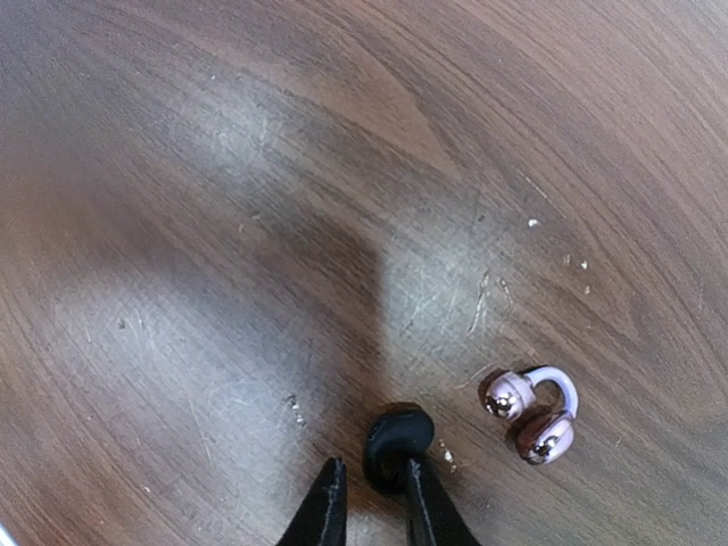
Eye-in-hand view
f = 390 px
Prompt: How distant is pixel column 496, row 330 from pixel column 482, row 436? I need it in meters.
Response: roughly 0.033 m

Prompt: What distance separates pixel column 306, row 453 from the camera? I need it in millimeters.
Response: I'd estimate 107 mm.

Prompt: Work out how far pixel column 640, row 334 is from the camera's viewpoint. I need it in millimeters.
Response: 106 mm, roughly.

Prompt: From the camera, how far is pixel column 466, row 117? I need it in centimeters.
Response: 11.2 cm from the camera.

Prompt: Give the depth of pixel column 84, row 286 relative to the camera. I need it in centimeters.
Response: Estimated at 11.2 cm.

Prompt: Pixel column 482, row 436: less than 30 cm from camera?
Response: yes

